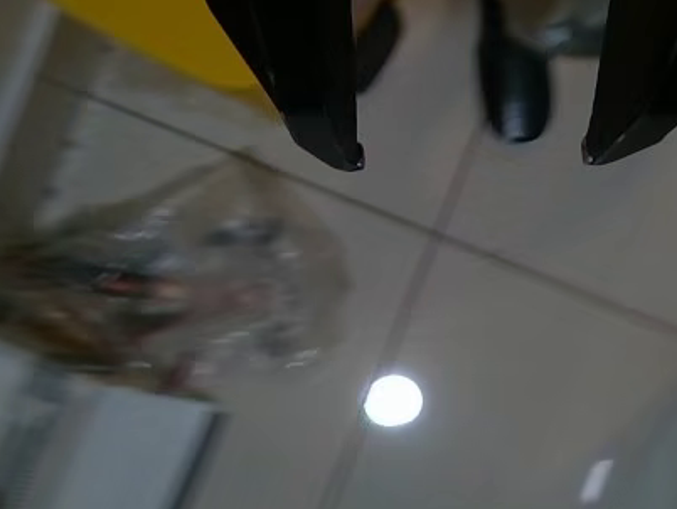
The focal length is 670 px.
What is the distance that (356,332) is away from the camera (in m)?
0.661

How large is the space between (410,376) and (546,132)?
10.92 inches

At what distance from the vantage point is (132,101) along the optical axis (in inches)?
26.27

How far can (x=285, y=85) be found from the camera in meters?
0.082

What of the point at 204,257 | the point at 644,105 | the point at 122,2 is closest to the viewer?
the point at 644,105

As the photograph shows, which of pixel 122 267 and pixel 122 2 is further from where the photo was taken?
pixel 122 267

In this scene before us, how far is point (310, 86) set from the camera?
0.083 metres

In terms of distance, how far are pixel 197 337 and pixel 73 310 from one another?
0.109 metres

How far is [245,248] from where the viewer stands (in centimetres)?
60.4

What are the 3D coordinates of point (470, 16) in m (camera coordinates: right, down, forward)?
(0.130, -0.234, 0.638)

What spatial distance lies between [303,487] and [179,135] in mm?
367

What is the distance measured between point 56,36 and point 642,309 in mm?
613

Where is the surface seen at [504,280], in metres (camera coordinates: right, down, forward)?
(0.165, 0.026, 0.649)

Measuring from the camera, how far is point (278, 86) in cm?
8.3

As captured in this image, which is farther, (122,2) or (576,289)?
(576,289)

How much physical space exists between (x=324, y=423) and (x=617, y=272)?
328mm

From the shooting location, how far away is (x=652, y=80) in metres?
0.081

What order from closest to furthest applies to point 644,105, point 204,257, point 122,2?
point 644,105 < point 122,2 < point 204,257

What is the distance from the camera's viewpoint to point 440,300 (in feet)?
2.150

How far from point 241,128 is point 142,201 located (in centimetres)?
11.7

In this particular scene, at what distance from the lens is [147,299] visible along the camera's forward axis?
60.9 centimetres

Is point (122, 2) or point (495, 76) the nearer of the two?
point (122, 2)

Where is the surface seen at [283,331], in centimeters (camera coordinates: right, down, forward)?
(-5.0, 7.2, 64.1)
